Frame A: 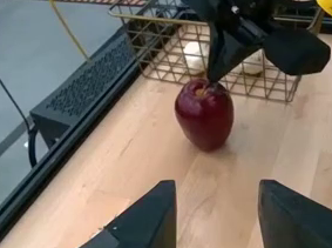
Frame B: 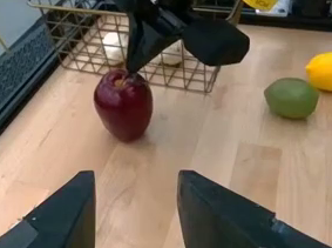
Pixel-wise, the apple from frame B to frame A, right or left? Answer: right
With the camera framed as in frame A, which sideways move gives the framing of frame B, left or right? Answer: right
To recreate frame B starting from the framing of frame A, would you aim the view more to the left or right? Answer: right
